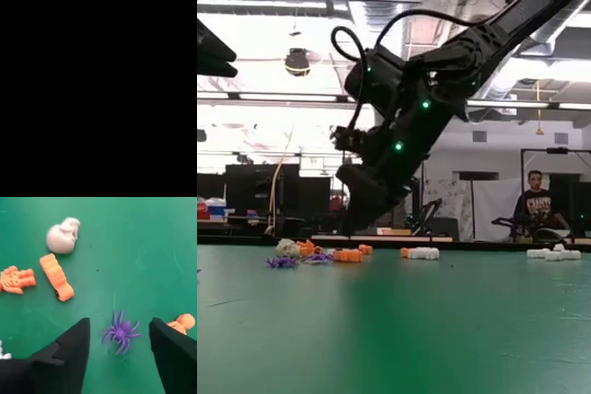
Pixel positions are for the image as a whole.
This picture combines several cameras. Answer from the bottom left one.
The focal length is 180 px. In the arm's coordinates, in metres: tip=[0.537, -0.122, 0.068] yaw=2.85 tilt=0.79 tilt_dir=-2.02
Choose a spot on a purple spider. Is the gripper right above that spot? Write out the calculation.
Purple spider: at (120, 330)
Going straight down, the gripper lands at: (111, 336)
Offset right in the picture ≈ 0.007 m
Offset up in the picture ≈ 0.004 m
Picture right, in the arm's axes = (cos(yaw), sin(yaw)) = (cos(2.85), sin(2.85)) = (-0.958, 0.287)
Picture up, in the arm's axes = (-sin(yaw), cos(yaw)) = (-0.287, -0.958)
Move = offset right × picture right + offset up × picture up = 0.007 × (-0.958, 0.287) + 0.004 × (-0.287, -0.958) = (-0.008, -0.002) m
New position = tip + move = (0.537, -0.122) + (-0.008, -0.002) = (0.529, -0.124) m
Distance to move = √((-0.008)² + (-0.002)²) = 0.008 m
Lined up (within 0.02 m)? 0.008 < 0.02, so yes
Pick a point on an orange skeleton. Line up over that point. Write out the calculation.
Orange skeleton: at (9, 281)
Going straight down, the gripper lands at: (111, 336)
Offset right in the picture ≈ -0.079 m
Offset up in the picture ≈ 0.035 m
Picture right, in the arm's axes = (cos(yaw), sin(yaw)) = (cos(2.85), sin(2.85)) = (-0.958, 0.287)
Picture up, in the arm's axes = (-sin(yaw), cos(yaw)) = (-0.287, -0.958)
Move = offset right × picture right + offset up × picture up = -0.079 × (-0.958, 0.287) + 0.035 × (-0.287, -0.958) = (0.066, -0.056) m
New position = tip + move = (0.537, -0.122) + (0.066, -0.056) = (0.603, -0.178) m
Distance to move = √(0.066² + (-0.056)²) = 0.087 m
Lined up already (within 0.02 m)? 0.087 ≥ 0.02, so no
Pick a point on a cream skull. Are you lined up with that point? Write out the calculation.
Cream skull: at (62, 237)
Going straight down, the gripper lands at: (111, 336)
Offset right in the picture ≈ -0.043 m
Offset up in the picture ≈ 0.071 m
Picture right, in the arm's axes = (cos(yaw), sin(yaw)) = (cos(2.85), sin(2.85)) = (-0.958, 0.287)
Picture up, in the arm's axes = (-sin(yaw), cos(yaw)) = (-0.287, -0.958)
Move = offset right × picture right + offset up × picture up = -0.043 × (-0.958, 0.287) + 0.071 × (-0.287, -0.958) = (0.021, -0.080) m
New position = tip + move = (0.537, -0.122) + (0.021, -0.080) = (0.558, -0.202) m
Distance to move = √(0.021² + (-0.080)²) = 0.083 m
Lined up (within 0.02 m)? 0.083 ≥ 0.02, so no
